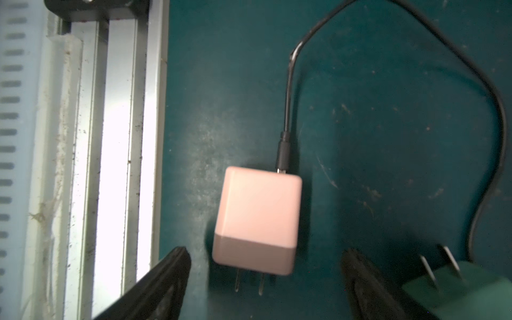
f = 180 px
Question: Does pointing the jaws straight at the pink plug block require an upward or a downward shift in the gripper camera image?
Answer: up

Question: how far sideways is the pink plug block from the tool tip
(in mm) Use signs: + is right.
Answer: -6

